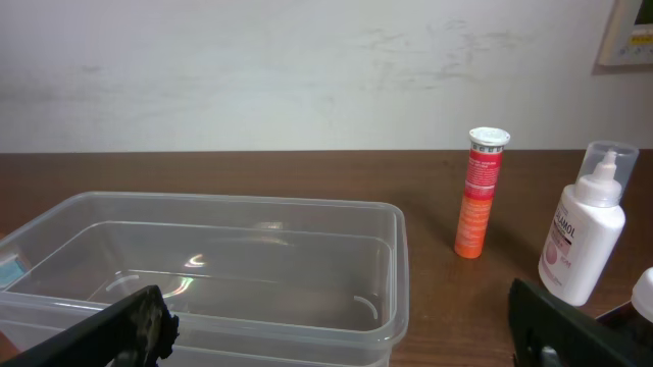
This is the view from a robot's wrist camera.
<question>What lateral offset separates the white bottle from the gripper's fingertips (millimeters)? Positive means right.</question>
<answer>203</answer>
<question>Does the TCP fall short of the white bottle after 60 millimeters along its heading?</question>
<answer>yes</answer>
